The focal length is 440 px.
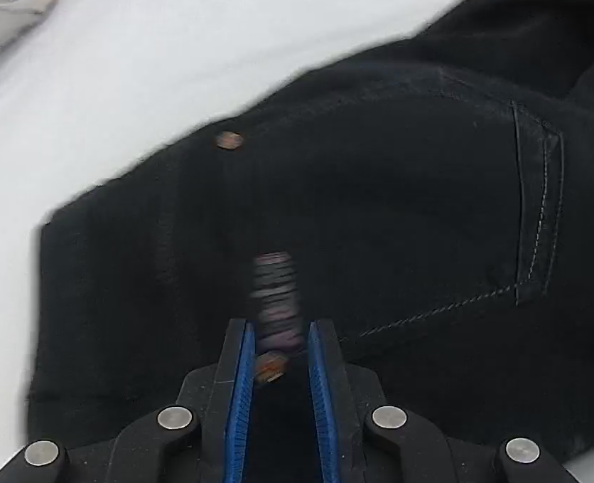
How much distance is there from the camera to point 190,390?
93 millimetres

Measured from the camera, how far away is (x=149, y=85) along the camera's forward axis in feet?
1.13

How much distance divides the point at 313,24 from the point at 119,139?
0.18 m

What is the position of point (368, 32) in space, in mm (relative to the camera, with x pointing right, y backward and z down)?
(54, -294, -153)

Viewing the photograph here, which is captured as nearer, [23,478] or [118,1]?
[23,478]

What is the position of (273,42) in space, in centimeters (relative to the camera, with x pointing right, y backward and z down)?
(-1.7, -31.7, -15.4)

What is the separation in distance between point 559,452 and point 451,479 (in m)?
0.09

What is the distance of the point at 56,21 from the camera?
1.549 ft

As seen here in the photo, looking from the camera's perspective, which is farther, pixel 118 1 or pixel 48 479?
pixel 118 1

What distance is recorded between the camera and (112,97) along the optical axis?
354 millimetres

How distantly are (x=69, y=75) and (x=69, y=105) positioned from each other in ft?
0.18

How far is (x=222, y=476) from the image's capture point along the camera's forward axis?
6.9 cm

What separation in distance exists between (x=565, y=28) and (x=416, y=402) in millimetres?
199

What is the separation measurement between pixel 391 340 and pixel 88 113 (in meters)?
0.34

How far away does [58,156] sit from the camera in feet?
1.14

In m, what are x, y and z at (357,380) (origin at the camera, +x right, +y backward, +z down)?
(0.014, -0.097, 0.032)

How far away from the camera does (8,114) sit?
41.2 centimetres

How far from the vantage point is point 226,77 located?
31.6 cm

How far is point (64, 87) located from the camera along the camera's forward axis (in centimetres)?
39.1

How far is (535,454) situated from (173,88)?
1.127 feet
